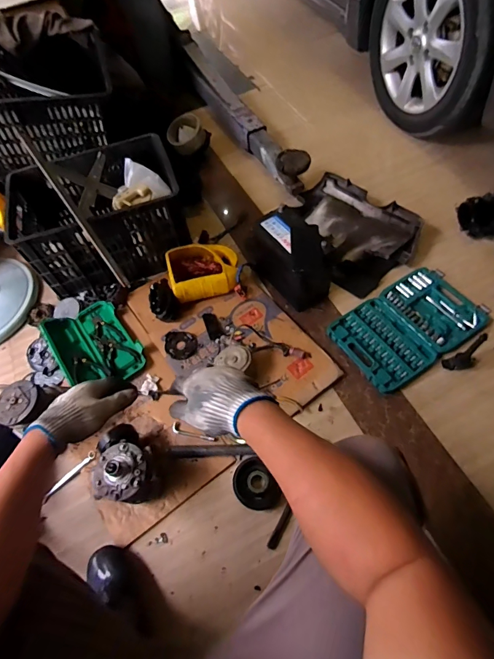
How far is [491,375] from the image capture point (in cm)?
100.2

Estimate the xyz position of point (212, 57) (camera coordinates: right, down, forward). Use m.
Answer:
(-0.185, -1.474, 2.026)

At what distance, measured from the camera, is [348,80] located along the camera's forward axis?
206.1 cm

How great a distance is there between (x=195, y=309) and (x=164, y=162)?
492mm

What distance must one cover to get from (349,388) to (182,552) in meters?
0.57

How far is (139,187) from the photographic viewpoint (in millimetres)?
1110

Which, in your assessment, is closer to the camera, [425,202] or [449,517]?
[449,517]

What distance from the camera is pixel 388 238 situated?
122.3 centimetres

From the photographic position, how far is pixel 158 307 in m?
1.09

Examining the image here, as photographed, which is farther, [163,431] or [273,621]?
[163,431]

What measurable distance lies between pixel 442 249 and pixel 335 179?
1.468 ft

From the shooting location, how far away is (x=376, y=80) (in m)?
1.66

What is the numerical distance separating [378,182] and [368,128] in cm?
42.7

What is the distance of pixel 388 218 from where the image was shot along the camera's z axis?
4.136 ft

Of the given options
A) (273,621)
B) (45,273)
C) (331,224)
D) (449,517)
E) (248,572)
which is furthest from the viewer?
(331,224)

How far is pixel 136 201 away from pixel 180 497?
81.6cm

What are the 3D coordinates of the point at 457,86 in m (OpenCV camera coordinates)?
(0.716, -0.825, 1.273)

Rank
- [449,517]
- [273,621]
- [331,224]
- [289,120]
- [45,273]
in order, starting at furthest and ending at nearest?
[289,120], [331,224], [45,273], [449,517], [273,621]

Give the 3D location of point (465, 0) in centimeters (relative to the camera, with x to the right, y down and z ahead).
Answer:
(66.9, -100.8, 114.6)

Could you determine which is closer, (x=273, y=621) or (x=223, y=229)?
(x=273, y=621)

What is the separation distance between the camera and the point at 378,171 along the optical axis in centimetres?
150.8

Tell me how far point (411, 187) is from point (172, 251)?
0.93 m

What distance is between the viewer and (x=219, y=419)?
441 millimetres
